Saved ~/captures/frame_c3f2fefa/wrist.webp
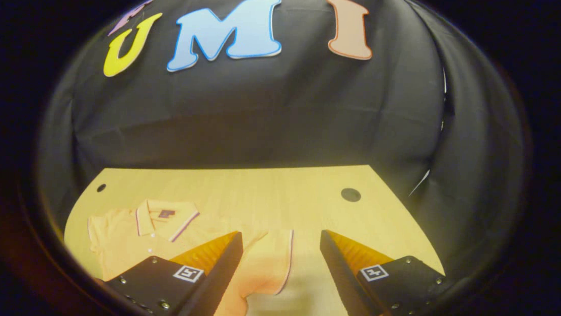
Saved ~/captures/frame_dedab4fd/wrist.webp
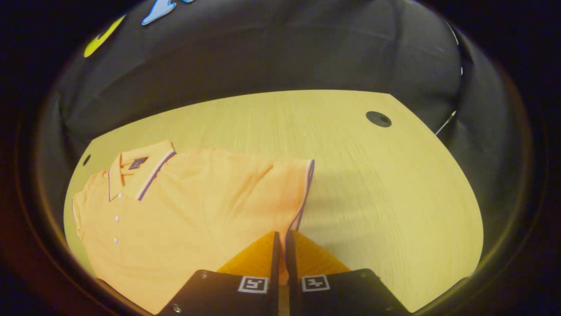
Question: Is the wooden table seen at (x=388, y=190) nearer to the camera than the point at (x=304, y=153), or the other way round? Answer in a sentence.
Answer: I'd say the wooden table seen at (x=388, y=190).

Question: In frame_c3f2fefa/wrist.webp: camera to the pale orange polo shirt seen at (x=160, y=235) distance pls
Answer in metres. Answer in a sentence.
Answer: It's roughly 0.227 metres from the lens.

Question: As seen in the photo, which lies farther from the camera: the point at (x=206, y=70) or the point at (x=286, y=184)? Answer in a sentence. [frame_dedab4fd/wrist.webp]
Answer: The more distant is the point at (x=206, y=70).

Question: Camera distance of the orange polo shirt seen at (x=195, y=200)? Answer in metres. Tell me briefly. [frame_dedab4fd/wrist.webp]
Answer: Maybe 0.164 metres.

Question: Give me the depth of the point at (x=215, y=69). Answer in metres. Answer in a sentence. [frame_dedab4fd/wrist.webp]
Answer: Its depth is about 0.306 metres.

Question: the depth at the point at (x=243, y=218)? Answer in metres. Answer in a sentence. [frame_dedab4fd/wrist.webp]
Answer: I'd say 0.151 metres.

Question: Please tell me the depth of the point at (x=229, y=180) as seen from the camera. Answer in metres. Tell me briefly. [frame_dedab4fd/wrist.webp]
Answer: Estimated at 0.185 metres.

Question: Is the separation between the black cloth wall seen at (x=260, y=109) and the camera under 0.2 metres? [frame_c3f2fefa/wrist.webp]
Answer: No

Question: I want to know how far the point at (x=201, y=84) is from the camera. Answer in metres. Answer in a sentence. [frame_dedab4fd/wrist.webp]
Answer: The depth is 0.330 metres.

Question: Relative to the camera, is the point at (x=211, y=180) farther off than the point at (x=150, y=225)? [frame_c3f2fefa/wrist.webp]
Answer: Yes

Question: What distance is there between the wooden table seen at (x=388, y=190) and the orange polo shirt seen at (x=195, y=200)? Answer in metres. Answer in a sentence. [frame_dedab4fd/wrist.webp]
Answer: They're about 0.227 metres apart.

